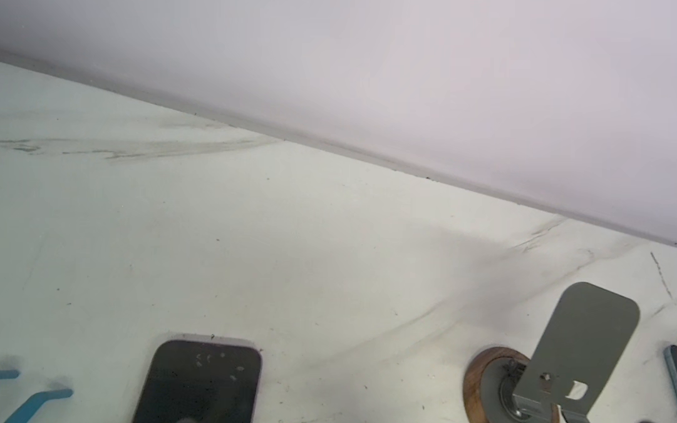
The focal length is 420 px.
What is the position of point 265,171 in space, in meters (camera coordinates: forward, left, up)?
(0.454, 0.069, 0.038)

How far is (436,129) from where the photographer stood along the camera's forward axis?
19.52 inches

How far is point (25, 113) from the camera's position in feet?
1.412

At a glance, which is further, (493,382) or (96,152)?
(96,152)

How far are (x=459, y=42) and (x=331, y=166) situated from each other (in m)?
0.184

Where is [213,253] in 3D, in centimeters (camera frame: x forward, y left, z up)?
(38.6, 10.1, -3.3)

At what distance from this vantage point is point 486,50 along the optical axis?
1.370ft

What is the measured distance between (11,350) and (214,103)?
284 millimetres

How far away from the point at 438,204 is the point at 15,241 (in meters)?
0.368

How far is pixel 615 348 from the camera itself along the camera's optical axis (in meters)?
0.281

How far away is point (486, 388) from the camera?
1.143 feet

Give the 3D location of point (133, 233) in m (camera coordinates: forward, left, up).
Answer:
(0.383, 0.160, -0.016)

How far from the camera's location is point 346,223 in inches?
17.20

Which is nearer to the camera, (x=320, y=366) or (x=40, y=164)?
(x=320, y=366)

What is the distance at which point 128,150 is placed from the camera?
1.416ft

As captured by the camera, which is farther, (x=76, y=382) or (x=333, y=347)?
(x=333, y=347)

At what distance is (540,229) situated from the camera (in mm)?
499

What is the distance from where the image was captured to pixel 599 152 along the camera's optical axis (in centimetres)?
48.6

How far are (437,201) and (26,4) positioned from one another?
17.21 inches

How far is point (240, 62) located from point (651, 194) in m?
0.555

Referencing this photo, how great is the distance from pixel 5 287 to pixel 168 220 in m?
0.108

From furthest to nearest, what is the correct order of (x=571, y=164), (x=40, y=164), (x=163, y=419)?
(x=571, y=164)
(x=40, y=164)
(x=163, y=419)

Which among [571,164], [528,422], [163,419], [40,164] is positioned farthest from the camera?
[571,164]
